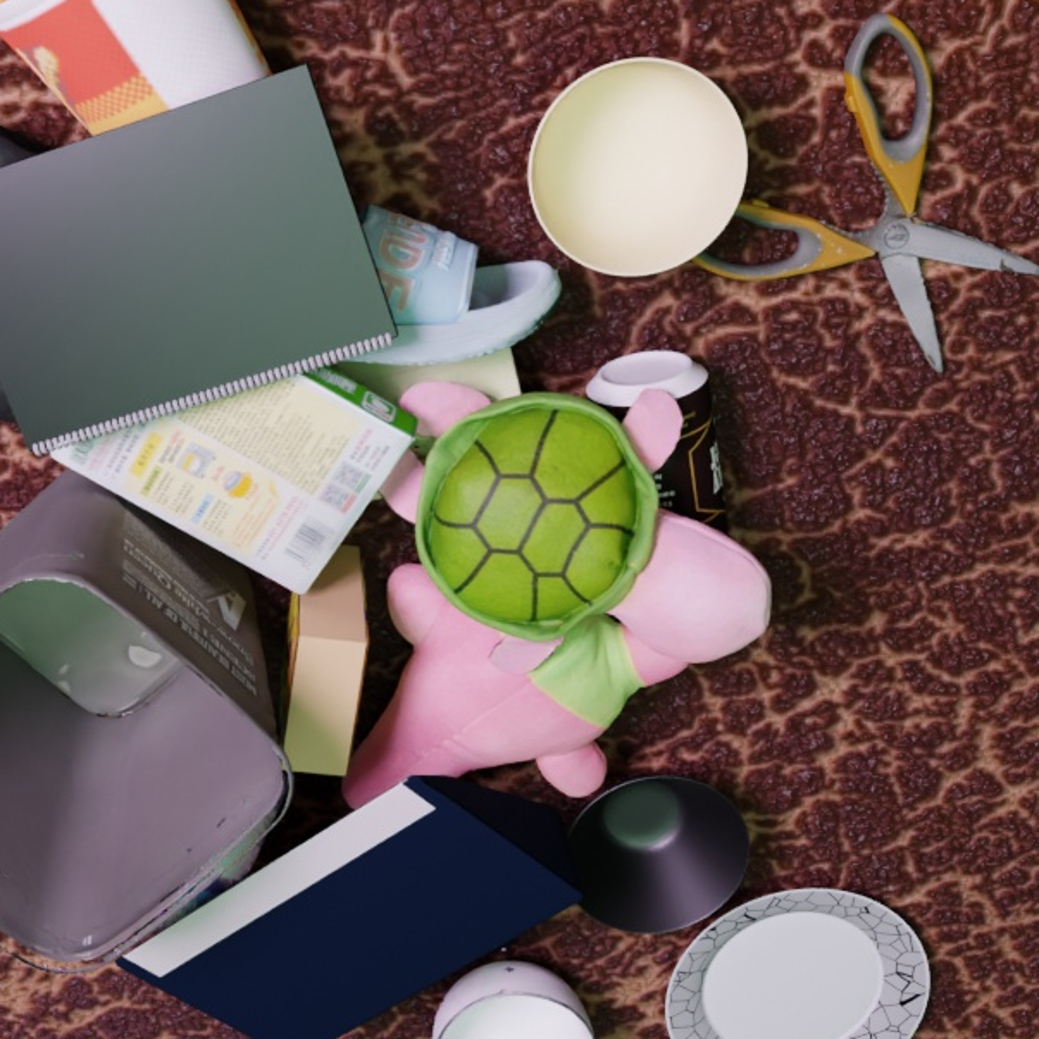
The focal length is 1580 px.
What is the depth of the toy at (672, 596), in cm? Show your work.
Endpoints: (389, 581), (769, 581)
True size ≈ 21.4 cm
Size in pixels = 769 - 389 = 380 px
Depth = focal length * true size / size in pixels = 1580 * 21.4 / 380 = 89.0 cm
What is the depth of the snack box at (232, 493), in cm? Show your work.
Endpoints: (54, 451), (307, 590)
True size ≈ 16.1 cm
Size in pixels = sqrt((307 - 54)^2 + (590 - 451)^2) = 289 px
Depth = focal length * true size / size in pixels = 1580 * 16.1 / 289 = 88.0 cm
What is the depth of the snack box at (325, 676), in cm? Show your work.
Endpoints: (344, 545), (332, 777)
True size ≈ 14.1 cm
Size in pixels = sqrt((344 - 332)^2 + (777 - 545)^2) = 232 px
Depth = focal length * true size / size in pixels = 1580 * 14.1 / 232 = 96.0 cm
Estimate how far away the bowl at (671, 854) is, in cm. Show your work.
Endpoints: (571, 854), (750, 854)
True size ≈ 12.0 cm
Size in pixels = 750 - 571 = 179 px
Depth = focal length * true size / size in pixels = 1580 * 12.0 / 179 = 105.9 cm
